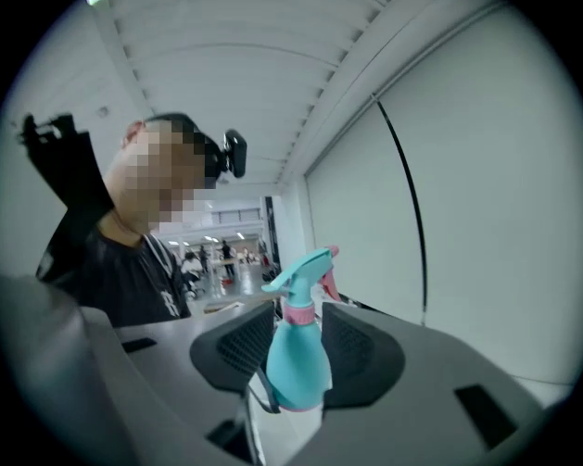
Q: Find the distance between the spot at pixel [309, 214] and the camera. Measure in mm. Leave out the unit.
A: 2533
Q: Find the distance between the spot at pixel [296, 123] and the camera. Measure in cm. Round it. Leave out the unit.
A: 163
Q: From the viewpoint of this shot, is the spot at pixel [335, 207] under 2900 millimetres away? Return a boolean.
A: True
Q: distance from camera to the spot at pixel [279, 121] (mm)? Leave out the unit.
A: 1568
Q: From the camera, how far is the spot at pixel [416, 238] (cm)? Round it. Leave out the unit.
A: 86
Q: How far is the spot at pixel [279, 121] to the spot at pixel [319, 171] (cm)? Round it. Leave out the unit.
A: 94
